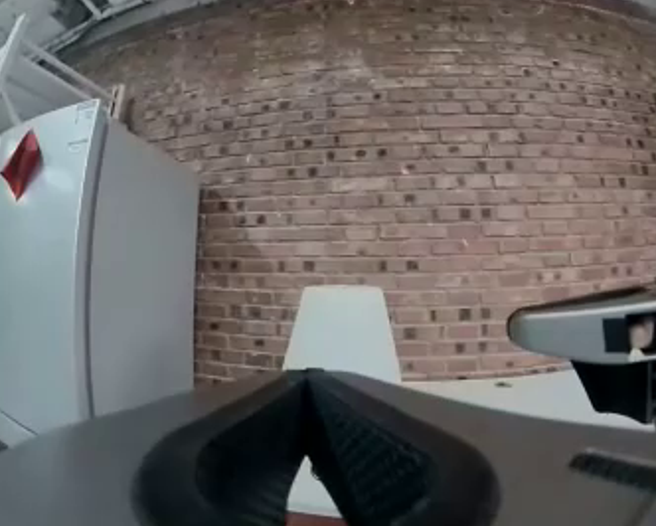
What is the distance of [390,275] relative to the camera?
3.435 feet

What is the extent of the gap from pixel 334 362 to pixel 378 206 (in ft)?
2.352

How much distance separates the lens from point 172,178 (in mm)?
878

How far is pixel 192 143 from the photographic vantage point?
45.24 inches

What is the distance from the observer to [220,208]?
3.687ft

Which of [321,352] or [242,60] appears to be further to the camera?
[242,60]

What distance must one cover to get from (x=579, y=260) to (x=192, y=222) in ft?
4.818

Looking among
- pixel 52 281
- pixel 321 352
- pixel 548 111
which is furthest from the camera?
pixel 548 111

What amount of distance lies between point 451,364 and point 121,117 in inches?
72.22

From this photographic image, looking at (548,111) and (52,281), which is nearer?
(52,281)

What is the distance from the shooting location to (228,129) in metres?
1.134

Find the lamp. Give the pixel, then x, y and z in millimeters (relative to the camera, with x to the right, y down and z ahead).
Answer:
(338, 327), at (18, 103, 474)

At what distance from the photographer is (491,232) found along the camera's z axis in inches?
39.92

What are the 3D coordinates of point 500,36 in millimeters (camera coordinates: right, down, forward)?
(798, -983, 1022)

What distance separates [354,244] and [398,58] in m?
0.807

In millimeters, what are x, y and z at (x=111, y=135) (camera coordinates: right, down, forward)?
(-536, -309, 588)

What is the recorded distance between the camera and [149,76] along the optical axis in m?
1.196

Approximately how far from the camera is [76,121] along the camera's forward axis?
524 mm
